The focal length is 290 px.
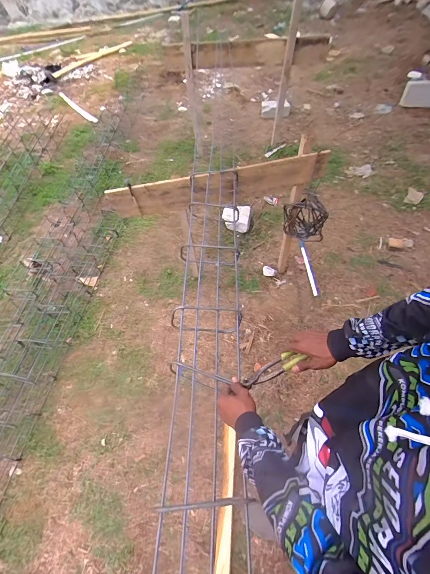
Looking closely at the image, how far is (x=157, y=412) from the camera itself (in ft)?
4.67

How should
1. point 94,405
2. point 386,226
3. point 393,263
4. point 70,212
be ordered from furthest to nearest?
point 70,212 → point 386,226 → point 393,263 → point 94,405

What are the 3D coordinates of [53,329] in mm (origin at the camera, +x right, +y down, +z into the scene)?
(-967, 254, 1707)

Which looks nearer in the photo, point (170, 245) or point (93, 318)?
point (93, 318)

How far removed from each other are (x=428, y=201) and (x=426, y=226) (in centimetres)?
21.9

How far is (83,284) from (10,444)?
36.70 inches

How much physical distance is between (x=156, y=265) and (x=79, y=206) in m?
0.85

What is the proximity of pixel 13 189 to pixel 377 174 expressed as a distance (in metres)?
2.96

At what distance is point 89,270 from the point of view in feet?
6.34

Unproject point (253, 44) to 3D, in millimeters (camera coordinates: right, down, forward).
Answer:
(286, -1783, 2101)

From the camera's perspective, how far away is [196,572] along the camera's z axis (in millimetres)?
1062

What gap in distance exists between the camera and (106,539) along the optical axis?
1.14 m

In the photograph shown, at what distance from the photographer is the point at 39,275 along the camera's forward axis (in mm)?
1957

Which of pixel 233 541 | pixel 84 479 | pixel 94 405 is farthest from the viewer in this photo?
pixel 94 405

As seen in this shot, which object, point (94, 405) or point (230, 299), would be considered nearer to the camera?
point (94, 405)

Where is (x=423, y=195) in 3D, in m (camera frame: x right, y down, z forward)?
(1.466, -0.641, 2.009)

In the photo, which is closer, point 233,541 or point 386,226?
point 233,541

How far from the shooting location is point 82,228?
214.1 cm

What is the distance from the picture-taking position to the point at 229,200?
48.95 inches

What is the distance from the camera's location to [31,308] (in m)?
1.82

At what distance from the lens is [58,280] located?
1853mm

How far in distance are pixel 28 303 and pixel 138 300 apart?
69.0 cm

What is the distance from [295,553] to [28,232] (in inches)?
101.27
